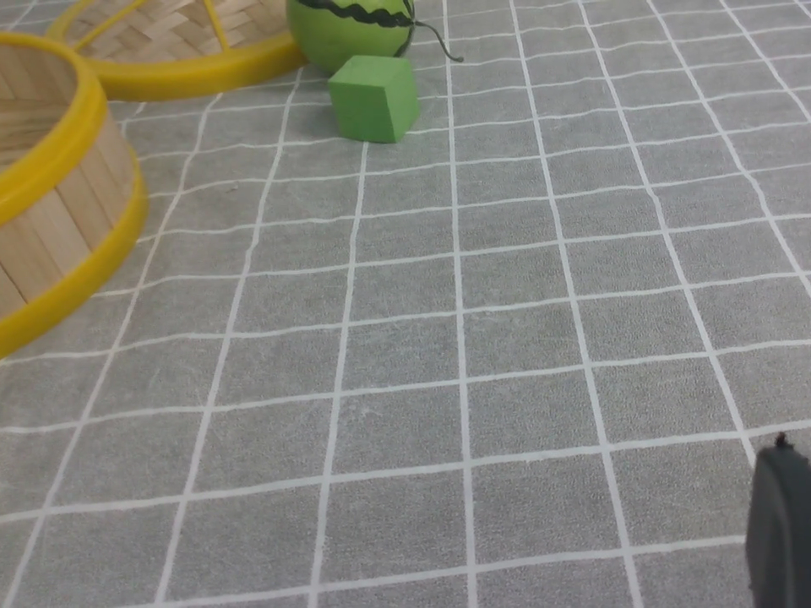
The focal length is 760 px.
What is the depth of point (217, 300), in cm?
34.4
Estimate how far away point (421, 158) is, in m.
0.421
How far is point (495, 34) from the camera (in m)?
0.535
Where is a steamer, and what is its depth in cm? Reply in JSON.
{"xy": [48, 212], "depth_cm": 32.5}
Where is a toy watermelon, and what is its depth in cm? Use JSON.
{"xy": [351, 28], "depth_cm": 45.5}
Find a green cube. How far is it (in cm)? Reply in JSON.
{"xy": [374, 97], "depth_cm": 41.6}
